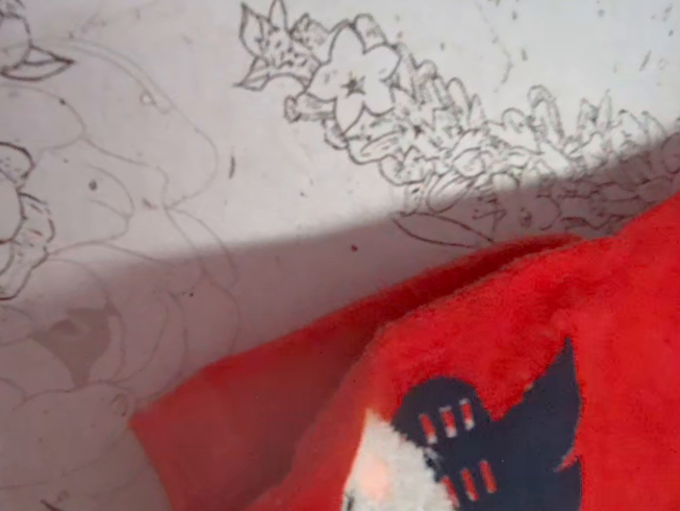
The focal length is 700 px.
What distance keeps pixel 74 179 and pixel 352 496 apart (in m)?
0.069

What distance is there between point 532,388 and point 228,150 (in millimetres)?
76

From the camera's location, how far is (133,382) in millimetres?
123

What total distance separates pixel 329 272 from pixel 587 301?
6.0 centimetres

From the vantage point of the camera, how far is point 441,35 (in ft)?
0.515

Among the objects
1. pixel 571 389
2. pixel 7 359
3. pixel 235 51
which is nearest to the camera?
pixel 7 359

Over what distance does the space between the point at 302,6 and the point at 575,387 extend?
9.5 cm

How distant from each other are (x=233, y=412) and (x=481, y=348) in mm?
50

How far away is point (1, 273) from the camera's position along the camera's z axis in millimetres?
111

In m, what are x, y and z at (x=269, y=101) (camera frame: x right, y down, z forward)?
(-0.014, -0.027, 0.136)

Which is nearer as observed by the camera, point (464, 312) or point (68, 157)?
point (68, 157)

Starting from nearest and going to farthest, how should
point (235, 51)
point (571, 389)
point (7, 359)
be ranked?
point (7, 359) < point (235, 51) < point (571, 389)

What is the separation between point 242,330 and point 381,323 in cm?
2.9

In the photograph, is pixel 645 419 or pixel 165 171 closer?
pixel 165 171

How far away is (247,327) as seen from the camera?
13.5 centimetres

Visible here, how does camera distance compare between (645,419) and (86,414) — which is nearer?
(86,414)

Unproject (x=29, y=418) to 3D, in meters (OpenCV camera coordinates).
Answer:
(-0.053, 0.026, 0.114)

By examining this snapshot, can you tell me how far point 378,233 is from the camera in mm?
150

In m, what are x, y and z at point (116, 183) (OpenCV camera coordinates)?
(-0.040, -0.012, 0.121)

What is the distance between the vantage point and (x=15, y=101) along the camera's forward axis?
11.2 cm

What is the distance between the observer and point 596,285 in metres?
0.162

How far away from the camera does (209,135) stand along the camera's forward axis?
130 millimetres

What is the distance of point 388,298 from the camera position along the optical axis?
14.7 cm
